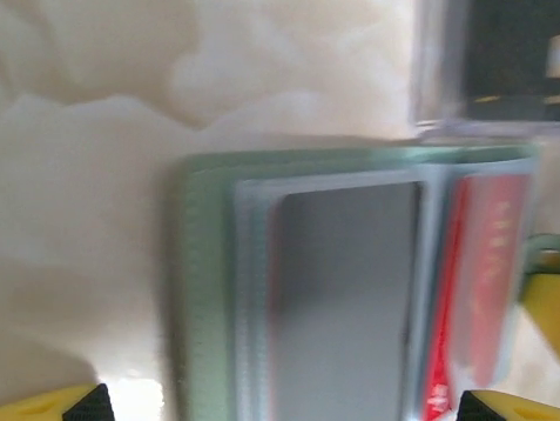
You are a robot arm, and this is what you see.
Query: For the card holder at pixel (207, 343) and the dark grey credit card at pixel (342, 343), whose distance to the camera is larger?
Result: the dark grey credit card
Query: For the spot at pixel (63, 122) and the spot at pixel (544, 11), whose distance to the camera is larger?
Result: the spot at pixel (544, 11)
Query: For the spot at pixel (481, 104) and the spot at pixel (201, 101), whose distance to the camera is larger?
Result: the spot at pixel (481, 104)
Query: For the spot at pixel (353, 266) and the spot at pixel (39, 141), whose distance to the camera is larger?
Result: the spot at pixel (353, 266)
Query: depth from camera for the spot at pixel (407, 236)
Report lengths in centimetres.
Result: 13.0 centimetres
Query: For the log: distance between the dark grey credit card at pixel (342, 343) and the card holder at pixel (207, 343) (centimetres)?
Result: 3.8 centimetres
